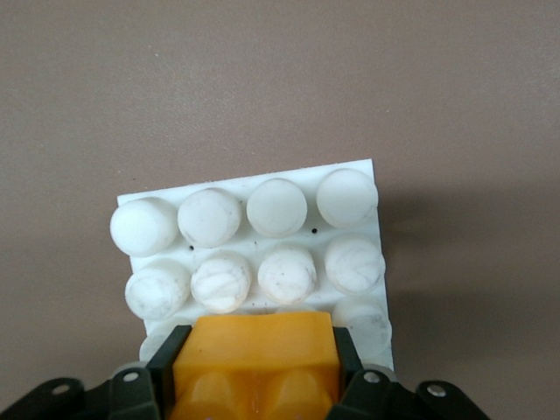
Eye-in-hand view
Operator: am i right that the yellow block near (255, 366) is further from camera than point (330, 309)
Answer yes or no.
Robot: No.
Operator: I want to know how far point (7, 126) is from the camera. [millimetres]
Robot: The camera is 159 mm from point (7, 126).
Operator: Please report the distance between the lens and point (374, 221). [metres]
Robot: Roughly 0.157 m.
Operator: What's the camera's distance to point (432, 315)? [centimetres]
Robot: Its depth is about 17.4 cm.
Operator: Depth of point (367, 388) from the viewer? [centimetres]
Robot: 10.5 cm or so.
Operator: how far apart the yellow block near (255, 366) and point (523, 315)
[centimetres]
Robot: It's about 14.4 cm.
